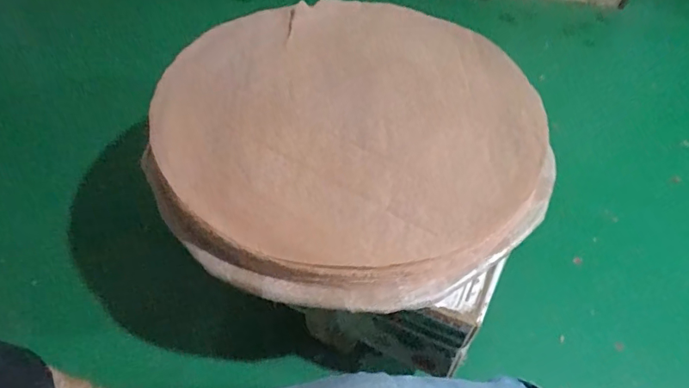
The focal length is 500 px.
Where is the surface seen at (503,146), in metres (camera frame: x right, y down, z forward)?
(0.218, -0.065, 0.681)

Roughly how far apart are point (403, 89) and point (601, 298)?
52.8cm

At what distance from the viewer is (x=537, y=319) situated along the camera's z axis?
86.5 centimetres

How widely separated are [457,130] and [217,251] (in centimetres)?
36.8

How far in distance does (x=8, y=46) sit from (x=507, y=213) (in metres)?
1.297

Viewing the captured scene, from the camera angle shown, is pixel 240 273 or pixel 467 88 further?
pixel 467 88

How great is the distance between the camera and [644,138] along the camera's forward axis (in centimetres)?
117.4

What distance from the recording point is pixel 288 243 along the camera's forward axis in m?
0.571

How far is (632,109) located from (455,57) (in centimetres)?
69.1

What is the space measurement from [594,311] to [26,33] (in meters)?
1.463

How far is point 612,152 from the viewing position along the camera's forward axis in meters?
1.144

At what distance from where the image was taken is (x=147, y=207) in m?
1.062

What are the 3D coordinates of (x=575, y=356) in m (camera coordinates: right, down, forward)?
(0.402, 0.283, 0.854)

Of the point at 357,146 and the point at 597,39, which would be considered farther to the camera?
the point at 597,39

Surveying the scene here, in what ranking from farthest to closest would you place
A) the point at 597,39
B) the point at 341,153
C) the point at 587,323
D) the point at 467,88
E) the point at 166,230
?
1. the point at 597,39
2. the point at 166,230
3. the point at 587,323
4. the point at 467,88
5. the point at 341,153

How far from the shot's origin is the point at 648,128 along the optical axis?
3.900ft

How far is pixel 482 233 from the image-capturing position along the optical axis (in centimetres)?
58.7

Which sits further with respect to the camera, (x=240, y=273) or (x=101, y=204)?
(x=101, y=204)

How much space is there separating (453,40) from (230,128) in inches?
15.79

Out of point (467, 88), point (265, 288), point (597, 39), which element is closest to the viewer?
point (265, 288)

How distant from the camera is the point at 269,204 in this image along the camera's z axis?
0.607 metres

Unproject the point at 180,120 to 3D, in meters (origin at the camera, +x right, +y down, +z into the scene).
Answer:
(-0.227, -0.102, 0.703)

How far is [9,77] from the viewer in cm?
130.5
